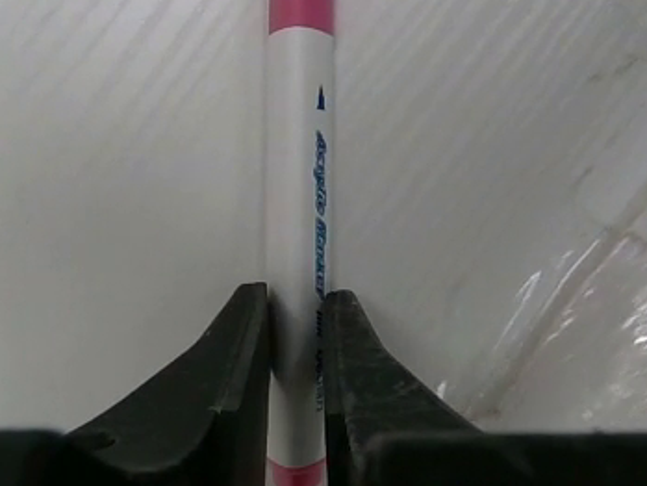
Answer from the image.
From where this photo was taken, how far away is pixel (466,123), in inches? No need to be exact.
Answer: 6 inches
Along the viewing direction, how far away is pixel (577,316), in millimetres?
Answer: 148 millimetres
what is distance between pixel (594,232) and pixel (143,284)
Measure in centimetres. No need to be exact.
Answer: 9 centimetres
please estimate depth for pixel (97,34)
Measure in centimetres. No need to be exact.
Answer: 15 centimetres
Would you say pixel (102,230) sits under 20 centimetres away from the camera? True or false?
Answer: true
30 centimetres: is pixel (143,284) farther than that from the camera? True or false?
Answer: false
